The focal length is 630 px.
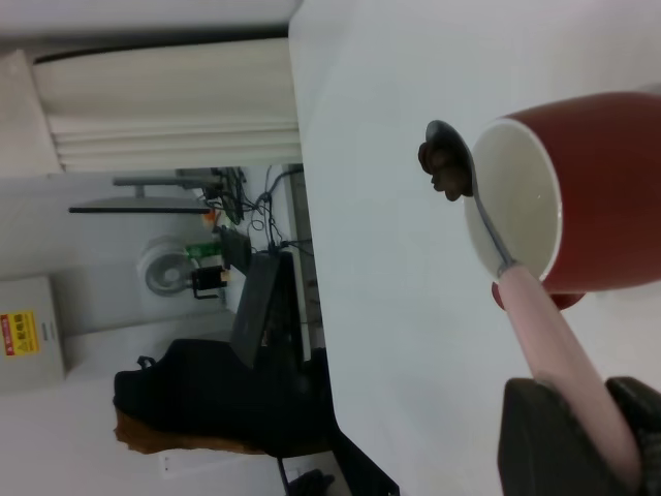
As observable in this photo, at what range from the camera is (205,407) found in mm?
2050

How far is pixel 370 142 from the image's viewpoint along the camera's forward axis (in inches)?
25.43

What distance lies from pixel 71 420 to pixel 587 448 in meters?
3.005

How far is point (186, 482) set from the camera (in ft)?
9.184

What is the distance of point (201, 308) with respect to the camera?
2.912 metres

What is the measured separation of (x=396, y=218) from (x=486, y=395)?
196 millimetres

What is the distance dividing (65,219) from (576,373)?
2.860 metres

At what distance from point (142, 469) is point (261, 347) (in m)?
1.752

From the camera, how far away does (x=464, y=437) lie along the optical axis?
0.540 meters

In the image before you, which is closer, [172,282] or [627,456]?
[627,456]

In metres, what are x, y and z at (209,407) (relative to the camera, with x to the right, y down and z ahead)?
(-0.376, 0.499, 2.043)

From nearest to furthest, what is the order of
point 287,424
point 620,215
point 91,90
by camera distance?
point 620,215 → point 91,90 → point 287,424

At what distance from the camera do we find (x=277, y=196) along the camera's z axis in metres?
1.385

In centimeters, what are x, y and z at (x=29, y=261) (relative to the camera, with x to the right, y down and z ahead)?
(-126.5, 3.5, 271.2)

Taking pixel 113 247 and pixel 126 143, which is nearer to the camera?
pixel 126 143

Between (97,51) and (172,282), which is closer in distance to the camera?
(97,51)

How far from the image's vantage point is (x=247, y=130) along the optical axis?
876 millimetres

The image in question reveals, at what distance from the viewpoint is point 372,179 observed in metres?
0.655

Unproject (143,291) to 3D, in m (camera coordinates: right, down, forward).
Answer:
(-0.821, 0.172, 2.839)

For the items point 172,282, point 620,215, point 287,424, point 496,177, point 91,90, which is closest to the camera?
point 620,215

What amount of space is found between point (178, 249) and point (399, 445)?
2075 millimetres

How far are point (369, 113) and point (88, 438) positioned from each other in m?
2.605

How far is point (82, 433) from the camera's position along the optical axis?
2.794 meters
